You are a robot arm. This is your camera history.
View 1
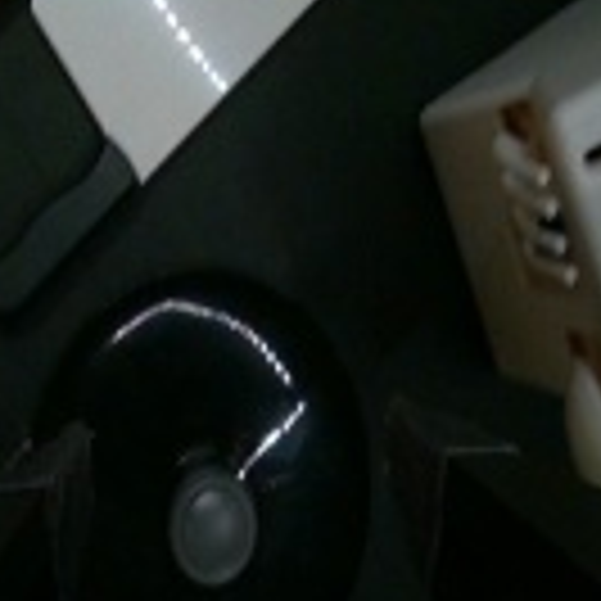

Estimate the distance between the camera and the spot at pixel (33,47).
8.2 inches

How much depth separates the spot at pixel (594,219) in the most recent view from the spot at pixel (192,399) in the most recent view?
1.8 inches

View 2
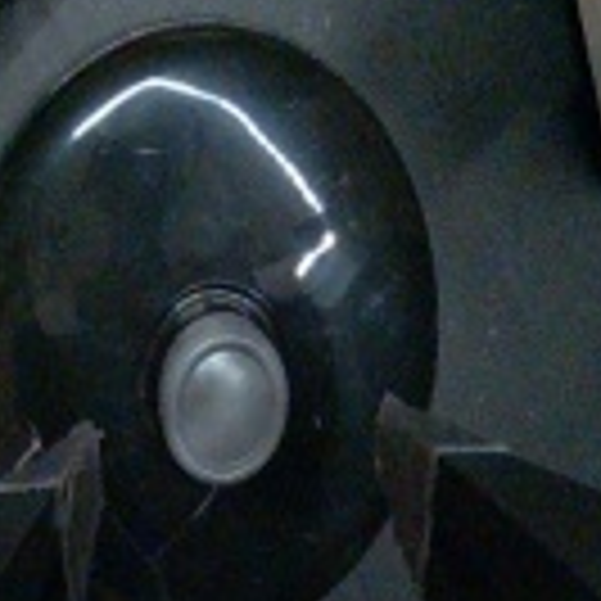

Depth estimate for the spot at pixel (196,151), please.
5.5 inches

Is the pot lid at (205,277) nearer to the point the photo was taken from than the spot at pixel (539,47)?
yes

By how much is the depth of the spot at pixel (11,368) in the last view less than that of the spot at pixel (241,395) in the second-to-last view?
3.3 inches

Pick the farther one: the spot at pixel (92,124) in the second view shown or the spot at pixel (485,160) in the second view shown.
the spot at pixel (485,160) in the second view shown

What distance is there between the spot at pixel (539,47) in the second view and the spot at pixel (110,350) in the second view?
4.4 inches

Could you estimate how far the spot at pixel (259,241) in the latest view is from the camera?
5.6 inches

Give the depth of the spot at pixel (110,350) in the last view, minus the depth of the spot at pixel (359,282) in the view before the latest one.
-3.9 inches

